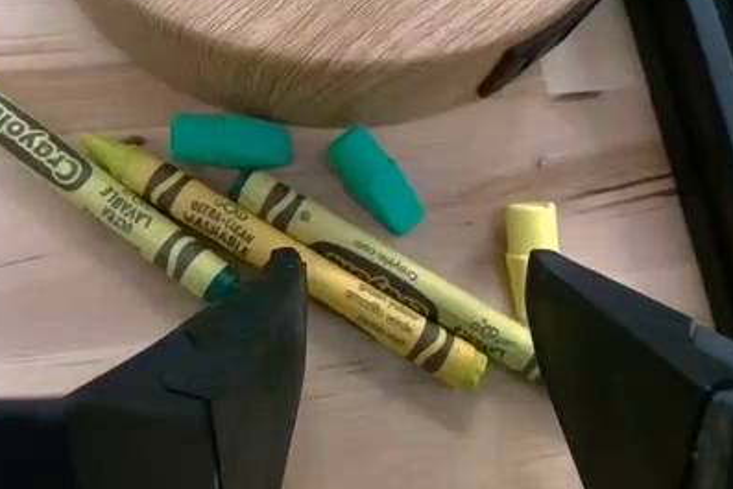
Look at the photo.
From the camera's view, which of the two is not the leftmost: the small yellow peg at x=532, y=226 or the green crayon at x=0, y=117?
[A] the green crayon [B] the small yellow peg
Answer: B
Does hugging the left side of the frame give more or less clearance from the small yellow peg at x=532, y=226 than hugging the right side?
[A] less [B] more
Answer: B
